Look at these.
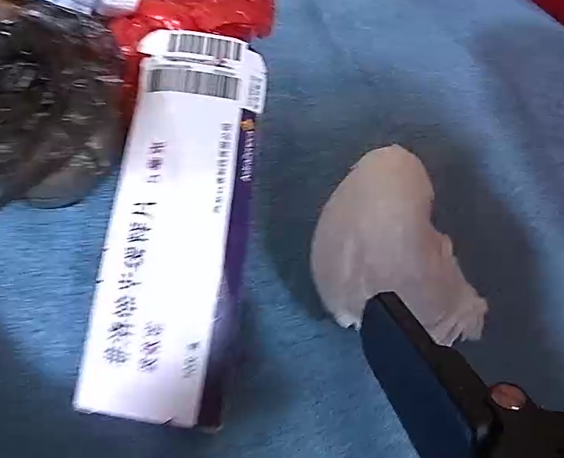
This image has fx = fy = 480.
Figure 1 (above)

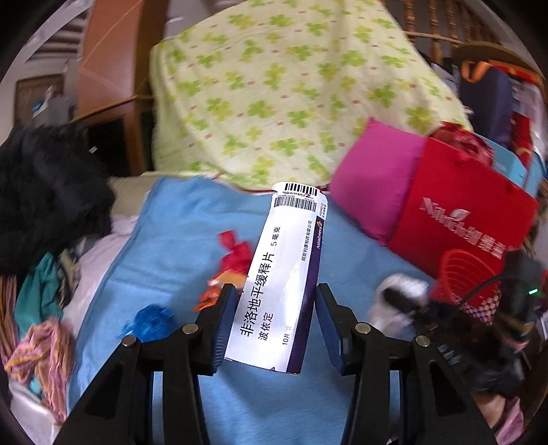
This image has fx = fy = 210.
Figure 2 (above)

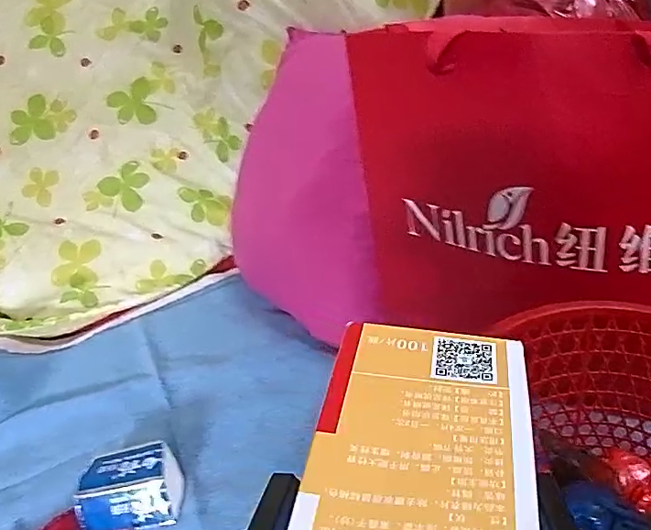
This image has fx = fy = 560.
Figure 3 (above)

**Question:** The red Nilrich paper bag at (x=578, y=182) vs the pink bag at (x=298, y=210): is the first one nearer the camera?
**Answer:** yep

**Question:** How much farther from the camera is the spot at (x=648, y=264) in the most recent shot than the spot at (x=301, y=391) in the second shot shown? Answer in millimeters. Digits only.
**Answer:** 102

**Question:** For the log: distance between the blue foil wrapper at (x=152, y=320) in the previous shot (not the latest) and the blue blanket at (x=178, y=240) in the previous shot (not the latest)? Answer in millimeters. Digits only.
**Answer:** 302

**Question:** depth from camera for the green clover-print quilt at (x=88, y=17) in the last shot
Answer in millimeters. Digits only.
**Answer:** 943

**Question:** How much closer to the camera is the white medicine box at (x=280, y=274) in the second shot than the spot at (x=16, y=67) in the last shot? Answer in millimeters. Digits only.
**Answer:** 801

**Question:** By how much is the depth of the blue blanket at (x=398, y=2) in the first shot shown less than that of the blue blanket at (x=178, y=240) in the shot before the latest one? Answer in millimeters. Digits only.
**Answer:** 240

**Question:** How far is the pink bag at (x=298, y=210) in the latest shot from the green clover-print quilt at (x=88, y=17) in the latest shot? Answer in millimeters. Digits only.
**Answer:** 698

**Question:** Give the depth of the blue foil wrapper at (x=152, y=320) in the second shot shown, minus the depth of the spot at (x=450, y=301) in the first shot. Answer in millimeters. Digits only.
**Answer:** 120

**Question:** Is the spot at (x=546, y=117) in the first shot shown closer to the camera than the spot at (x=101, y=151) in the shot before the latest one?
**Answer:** yep

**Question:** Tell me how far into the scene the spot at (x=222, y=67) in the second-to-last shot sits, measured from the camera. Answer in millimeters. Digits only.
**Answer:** 759

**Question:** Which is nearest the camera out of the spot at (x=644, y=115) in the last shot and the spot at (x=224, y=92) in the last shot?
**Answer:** spot at (x=644, y=115) in the last shot

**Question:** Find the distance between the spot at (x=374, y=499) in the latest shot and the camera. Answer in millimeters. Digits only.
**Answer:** 95

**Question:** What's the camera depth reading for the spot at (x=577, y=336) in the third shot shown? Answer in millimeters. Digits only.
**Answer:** 360

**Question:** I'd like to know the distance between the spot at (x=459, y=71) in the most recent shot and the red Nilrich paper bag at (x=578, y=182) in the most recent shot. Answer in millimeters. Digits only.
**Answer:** 108

